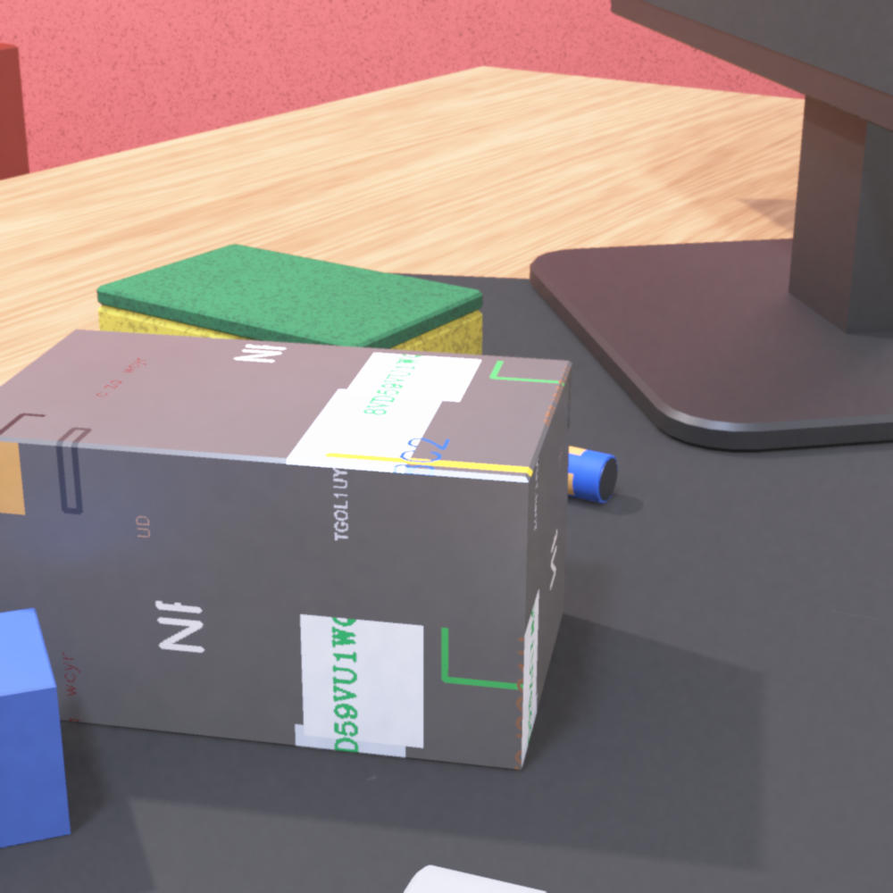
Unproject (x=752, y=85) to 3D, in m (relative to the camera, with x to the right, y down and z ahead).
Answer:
(0.604, -0.713, 3.221)

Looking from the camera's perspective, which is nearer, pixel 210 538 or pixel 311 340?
pixel 210 538

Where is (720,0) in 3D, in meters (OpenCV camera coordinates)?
(0.112, -0.183, 0.669)

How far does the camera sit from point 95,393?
14.33 inches

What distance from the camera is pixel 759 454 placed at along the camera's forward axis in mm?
513

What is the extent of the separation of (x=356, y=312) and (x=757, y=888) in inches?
10.30

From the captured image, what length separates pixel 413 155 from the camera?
0.944 meters

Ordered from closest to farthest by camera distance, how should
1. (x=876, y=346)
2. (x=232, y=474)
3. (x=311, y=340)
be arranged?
1. (x=232, y=474)
2. (x=311, y=340)
3. (x=876, y=346)

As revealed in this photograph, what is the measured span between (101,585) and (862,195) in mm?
339

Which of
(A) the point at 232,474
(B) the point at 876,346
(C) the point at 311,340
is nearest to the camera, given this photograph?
(A) the point at 232,474

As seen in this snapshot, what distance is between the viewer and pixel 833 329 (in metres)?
0.600

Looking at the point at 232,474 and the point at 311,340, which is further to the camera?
the point at 311,340

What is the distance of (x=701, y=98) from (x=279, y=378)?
0.816 m

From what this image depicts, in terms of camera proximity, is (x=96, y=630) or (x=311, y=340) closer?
(x=96, y=630)

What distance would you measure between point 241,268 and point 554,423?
0.774ft

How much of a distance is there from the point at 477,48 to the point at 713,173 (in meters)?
2.245

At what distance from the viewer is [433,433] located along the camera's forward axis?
34.2 cm

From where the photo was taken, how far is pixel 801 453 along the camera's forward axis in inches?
20.22

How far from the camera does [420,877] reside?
0.282 m

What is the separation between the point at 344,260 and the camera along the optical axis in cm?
73.1

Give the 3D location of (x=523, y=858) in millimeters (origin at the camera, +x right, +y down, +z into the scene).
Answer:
(15, 80, 317)

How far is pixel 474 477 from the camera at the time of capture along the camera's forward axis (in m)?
0.322

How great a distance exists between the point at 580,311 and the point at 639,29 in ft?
8.641
